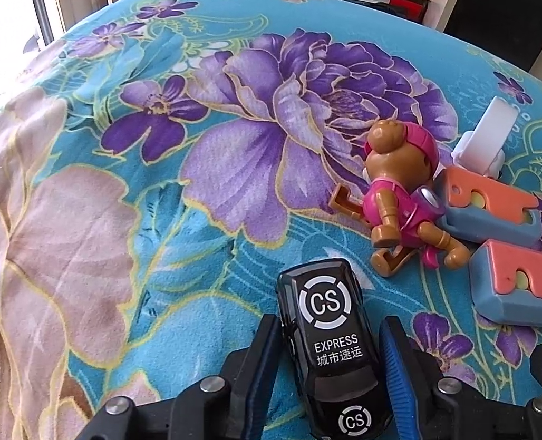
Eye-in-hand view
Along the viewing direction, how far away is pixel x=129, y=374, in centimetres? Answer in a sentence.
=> The range from the camera to pixel x=129, y=374 is 11.1 centimetres.
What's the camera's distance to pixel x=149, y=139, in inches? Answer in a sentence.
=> Measured from the camera, pixel x=149, y=139 is 7.0 inches away.
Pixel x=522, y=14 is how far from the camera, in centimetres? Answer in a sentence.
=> Measured from the camera, pixel x=522, y=14 is 70.1 centimetres away.
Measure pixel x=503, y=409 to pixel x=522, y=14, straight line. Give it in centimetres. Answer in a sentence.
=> The straight-line distance between pixel x=503, y=409 and pixel x=522, y=14 is 128.7 centimetres.
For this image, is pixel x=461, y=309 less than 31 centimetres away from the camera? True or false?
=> True.
